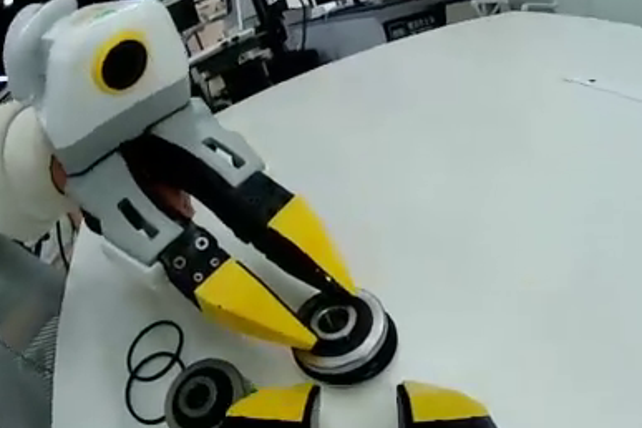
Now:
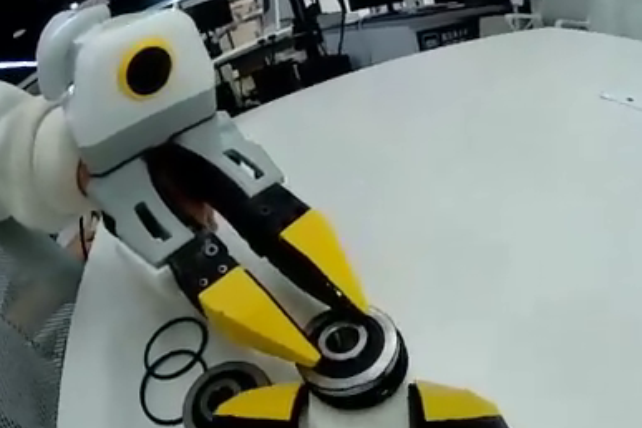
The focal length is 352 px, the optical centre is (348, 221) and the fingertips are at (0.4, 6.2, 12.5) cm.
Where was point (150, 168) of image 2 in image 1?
[129, 163]
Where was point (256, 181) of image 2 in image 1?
[238, 170]
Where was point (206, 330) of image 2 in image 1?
[182, 332]
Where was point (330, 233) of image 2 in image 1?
[315, 219]
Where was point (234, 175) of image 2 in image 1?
[216, 164]
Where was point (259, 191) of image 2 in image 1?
[242, 180]
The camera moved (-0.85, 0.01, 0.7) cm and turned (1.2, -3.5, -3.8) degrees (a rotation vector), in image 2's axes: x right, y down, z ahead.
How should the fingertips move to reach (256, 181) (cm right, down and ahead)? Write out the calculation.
Match in image 1: (238, 170)
Lens distortion: too large to triangulate
Depth ≈ 15.0 cm
Right of the camera = (x - centre x) × depth / focal length = (256 - 348) × 15.0 / 352 = -3.9 cm
Down from the camera = (y - centre y) × depth / focal length = (181 - 221) × 15.0 / 352 = -1.7 cm
Offset = (right, down, depth) - fingertips = (-3.9, -1.7, 15.0) - (0.4, 6.2, 12.5) = (-4.3, -7.9, 2.5) cm
Between the fingers? no
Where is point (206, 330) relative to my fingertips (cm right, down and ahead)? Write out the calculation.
Match in image 1: (182, 332)
Lens distortion: too large to triangulate
Depth ≈ 17.5 cm
Right of the camera ≈ -7.8 cm
Down from the camera ≈ 6.0 cm
Offset = (right, down, depth) - fingertips = (-7.8, 6.0, 17.5) - (0.4, 6.2, 12.5) = (-8.2, -0.2, 5.0) cm
Between the fingers? no
